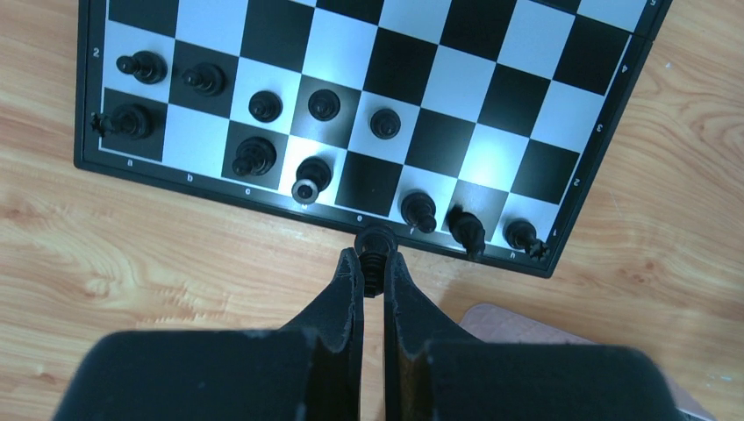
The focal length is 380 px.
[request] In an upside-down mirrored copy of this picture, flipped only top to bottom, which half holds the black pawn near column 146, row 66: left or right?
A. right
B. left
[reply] B
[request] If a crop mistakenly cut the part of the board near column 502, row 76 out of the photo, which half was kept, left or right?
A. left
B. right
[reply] A
